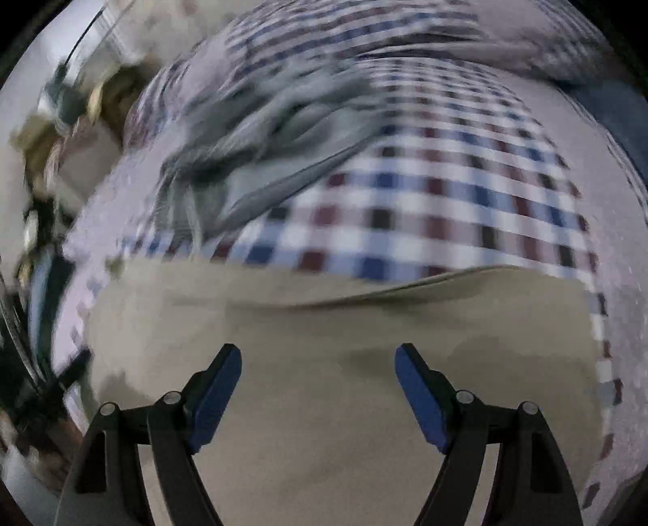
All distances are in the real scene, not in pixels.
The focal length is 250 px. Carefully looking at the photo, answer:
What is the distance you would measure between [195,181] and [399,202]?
9.03 inches

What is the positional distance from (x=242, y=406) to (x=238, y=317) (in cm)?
6.9

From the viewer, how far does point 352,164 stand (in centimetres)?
24.8

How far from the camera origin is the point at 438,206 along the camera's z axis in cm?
20.3

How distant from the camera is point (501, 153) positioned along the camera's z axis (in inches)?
8.34

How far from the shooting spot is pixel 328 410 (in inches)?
5.50

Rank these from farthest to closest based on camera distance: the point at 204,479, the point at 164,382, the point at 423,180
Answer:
the point at 423,180 > the point at 164,382 > the point at 204,479

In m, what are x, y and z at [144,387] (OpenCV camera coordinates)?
(-0.168, 0.102, 0.180)

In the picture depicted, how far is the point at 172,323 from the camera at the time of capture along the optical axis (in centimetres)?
20.0

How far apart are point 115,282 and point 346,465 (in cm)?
35.2

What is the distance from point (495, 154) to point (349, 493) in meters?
0.355

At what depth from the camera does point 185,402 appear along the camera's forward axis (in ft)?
0.226

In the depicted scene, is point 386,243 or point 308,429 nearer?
point 308,429

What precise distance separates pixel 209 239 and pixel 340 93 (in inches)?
8.99

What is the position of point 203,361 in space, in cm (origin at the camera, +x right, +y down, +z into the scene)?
(-9.1, 6.4, 17.5)

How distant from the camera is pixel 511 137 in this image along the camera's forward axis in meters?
0.218

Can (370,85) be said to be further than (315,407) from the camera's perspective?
Yes

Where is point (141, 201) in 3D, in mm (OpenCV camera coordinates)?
(-364, -163, 396)

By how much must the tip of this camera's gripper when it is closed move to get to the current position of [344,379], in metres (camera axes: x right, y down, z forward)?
(0.014, 0.025, 0.019)

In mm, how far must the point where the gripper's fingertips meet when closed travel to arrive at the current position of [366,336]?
42

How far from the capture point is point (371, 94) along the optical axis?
0.235 m

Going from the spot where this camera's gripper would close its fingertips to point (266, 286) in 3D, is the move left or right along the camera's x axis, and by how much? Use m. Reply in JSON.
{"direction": "left", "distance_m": 0.043}

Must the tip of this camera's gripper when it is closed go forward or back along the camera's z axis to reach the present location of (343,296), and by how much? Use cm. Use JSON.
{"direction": "forward", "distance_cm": 4.7}

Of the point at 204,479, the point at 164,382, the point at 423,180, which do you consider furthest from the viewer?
the point at 423,180

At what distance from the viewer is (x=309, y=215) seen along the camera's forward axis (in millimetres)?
231

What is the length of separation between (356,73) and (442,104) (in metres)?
0.150
